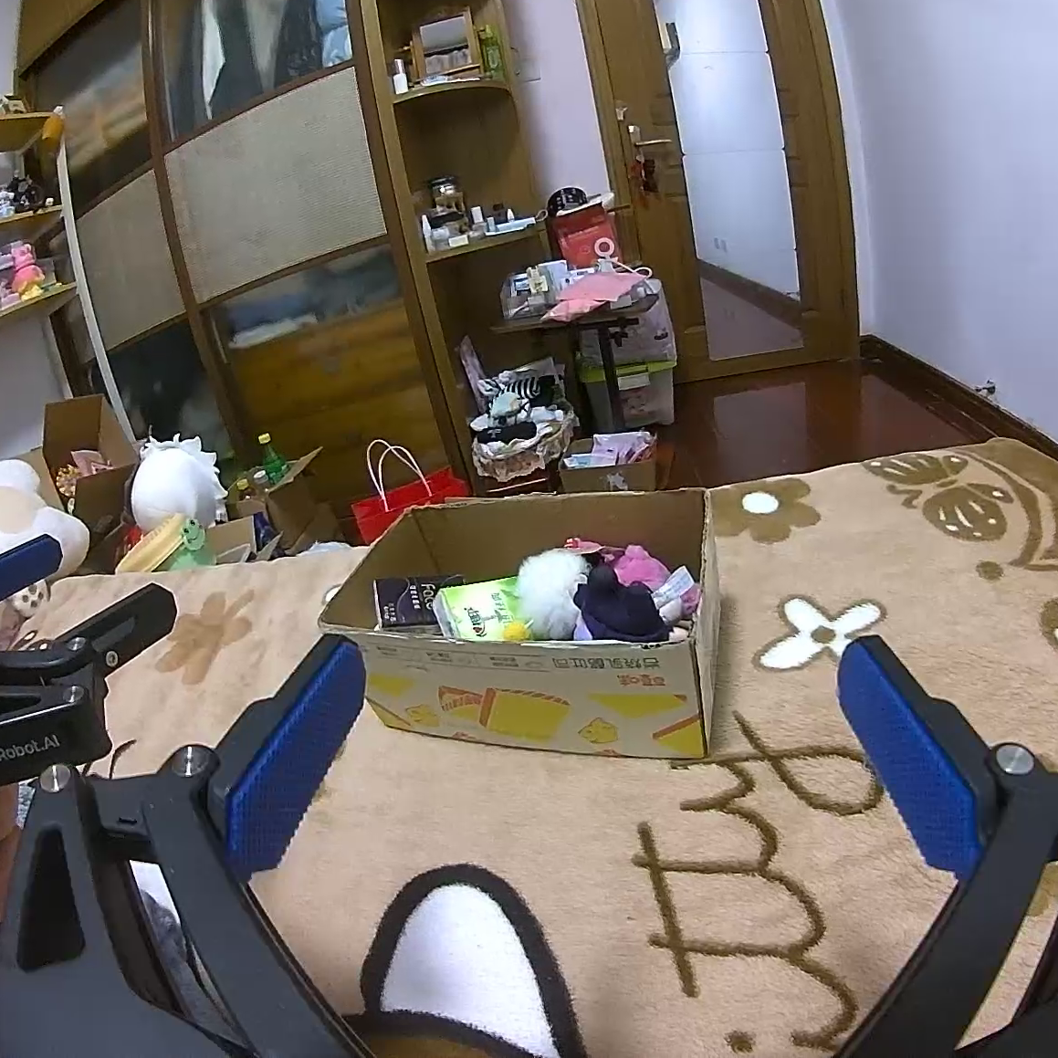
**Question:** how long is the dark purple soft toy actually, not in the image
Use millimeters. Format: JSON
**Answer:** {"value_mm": 51}

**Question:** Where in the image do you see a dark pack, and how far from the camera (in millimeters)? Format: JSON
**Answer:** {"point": [409, 602], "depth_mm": 349}

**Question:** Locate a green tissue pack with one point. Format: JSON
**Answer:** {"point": [482, 612]}

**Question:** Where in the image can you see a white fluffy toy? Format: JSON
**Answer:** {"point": [550, 589]}

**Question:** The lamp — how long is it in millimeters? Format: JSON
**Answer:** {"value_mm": null}

